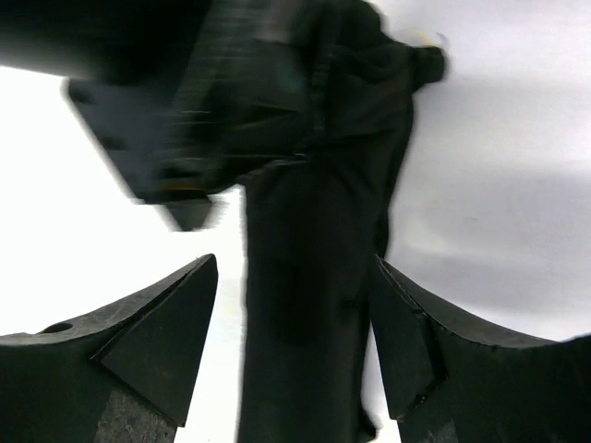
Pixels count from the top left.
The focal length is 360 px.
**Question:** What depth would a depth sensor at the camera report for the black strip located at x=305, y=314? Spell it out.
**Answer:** Seventeen centimetres.

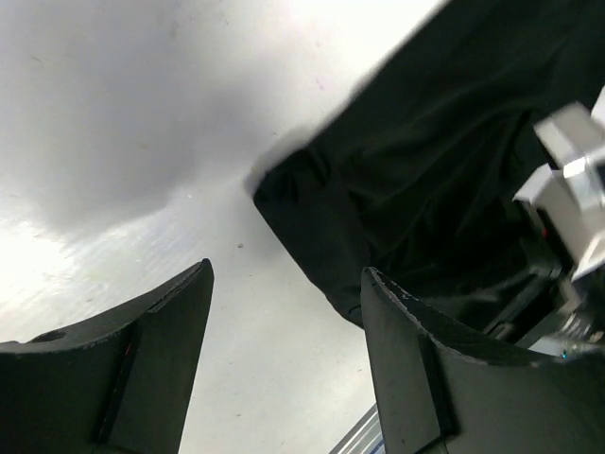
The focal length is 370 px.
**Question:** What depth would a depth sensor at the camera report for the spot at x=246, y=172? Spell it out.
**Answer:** Nineteen centimetres.

